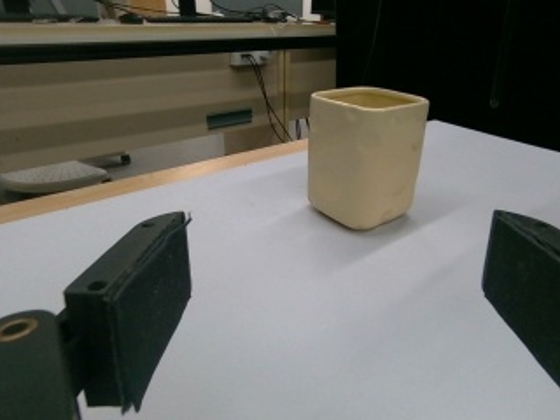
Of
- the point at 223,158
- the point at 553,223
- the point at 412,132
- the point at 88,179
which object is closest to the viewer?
the point at 412,132

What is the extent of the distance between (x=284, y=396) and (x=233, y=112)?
4.908 ft

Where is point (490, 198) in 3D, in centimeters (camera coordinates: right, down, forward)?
(22.4, -1.2, 39.3)

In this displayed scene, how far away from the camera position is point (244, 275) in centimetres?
28.1

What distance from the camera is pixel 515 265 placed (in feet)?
0.279

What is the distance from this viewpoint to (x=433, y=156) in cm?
51.0

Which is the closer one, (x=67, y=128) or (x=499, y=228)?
(x=499, y=228)

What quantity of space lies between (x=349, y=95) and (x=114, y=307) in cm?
33.1

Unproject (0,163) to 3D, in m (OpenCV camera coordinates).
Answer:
(-0.886, -0.148, 1.237)

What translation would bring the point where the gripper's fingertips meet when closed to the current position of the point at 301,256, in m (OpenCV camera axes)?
(0.003, 0.029, 0.191)

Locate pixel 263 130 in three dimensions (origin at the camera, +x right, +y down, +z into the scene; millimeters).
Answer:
(-75, -368, 1763)

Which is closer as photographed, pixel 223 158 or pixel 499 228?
pixel 499 228

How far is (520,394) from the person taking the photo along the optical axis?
0.190 m

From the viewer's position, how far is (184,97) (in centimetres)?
145.9

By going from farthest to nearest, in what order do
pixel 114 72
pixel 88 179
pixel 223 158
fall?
pixel 88 179 → pixel 114 72 → pixel 223 158

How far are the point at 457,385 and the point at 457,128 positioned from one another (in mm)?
535

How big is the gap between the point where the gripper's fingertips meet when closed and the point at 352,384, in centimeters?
12.2

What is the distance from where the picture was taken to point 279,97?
1.665 m

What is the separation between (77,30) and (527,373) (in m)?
1.384

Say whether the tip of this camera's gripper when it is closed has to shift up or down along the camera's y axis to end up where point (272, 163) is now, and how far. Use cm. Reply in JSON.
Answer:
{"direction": "up", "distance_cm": 6.7}

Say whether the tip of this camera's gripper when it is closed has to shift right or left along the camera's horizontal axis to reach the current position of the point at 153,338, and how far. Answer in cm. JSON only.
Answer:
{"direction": "left", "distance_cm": 4.0}

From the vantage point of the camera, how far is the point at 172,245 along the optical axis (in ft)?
0.283

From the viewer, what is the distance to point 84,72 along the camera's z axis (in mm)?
1257

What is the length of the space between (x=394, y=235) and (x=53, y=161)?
4.372ft

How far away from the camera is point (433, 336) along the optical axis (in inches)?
8.90

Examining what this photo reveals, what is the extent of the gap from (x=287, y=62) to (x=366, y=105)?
1344mm
